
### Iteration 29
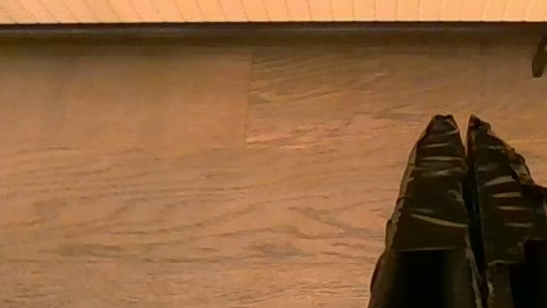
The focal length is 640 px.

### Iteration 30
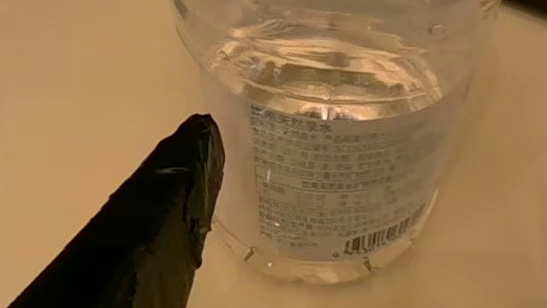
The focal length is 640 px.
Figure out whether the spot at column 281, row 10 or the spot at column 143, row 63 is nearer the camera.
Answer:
the spot at column 281, row 10
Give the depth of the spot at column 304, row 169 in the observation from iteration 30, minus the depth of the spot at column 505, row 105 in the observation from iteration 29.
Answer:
-57.4 centimetres
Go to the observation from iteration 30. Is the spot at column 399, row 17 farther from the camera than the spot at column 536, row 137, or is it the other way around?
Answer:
the spot at column 536, row 137
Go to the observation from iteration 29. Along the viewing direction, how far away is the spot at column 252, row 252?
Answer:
71.0 centimetres
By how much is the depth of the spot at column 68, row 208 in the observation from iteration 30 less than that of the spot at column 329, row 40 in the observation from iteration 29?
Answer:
59.0 centimetres
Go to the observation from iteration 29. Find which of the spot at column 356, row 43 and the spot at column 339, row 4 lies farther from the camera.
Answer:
the spot at column 356, row 43
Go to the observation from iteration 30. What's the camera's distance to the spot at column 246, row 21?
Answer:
12.7 centimetres
